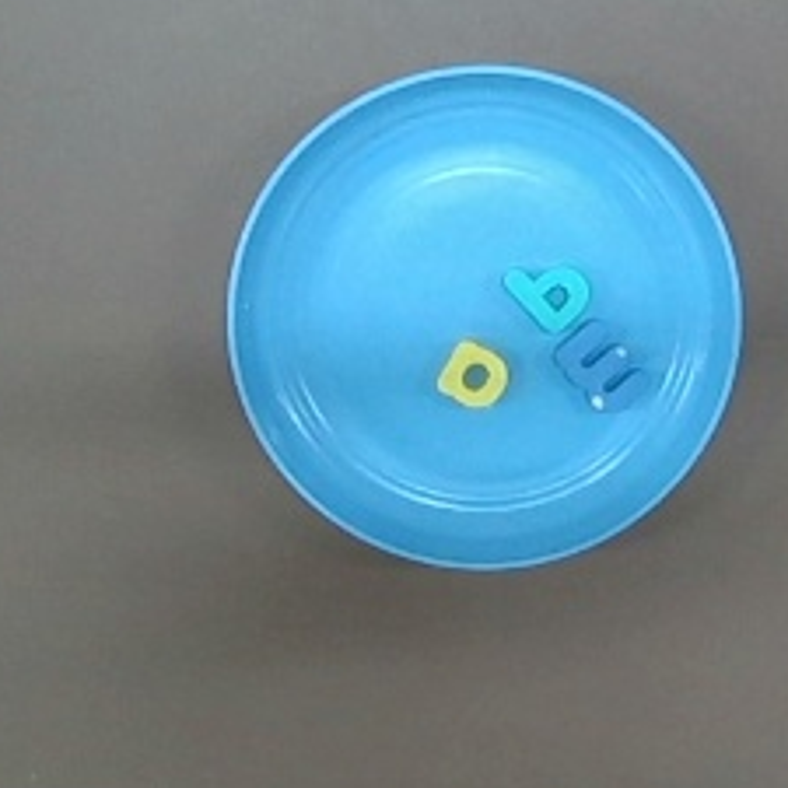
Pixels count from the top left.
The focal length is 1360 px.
Estimate the blue plate at (488, 285)'s real width, not how big it looks in the image. In centimetres, please.
=> 20
Quick one: depth of the blue plate at (488, 285)? In centimetres, please.
=> 54
